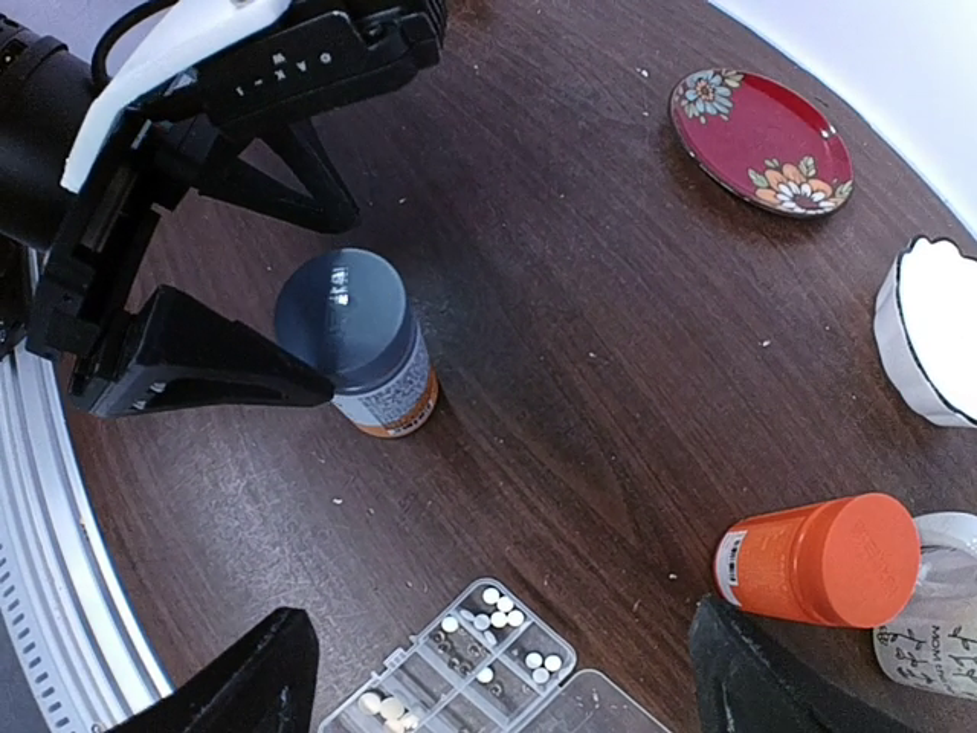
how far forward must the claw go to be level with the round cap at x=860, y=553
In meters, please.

0.045m

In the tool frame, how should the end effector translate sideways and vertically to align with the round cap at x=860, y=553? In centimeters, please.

right: 13.0cm and down: 3.5cm

